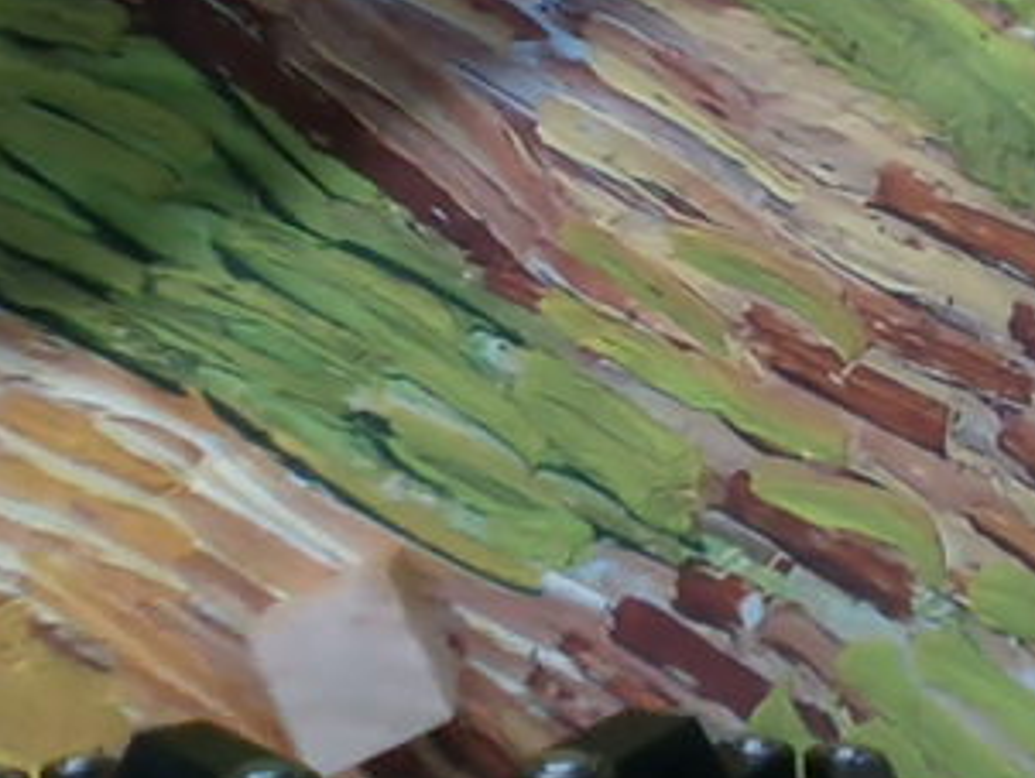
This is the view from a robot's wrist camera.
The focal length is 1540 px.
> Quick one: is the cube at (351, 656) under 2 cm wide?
No
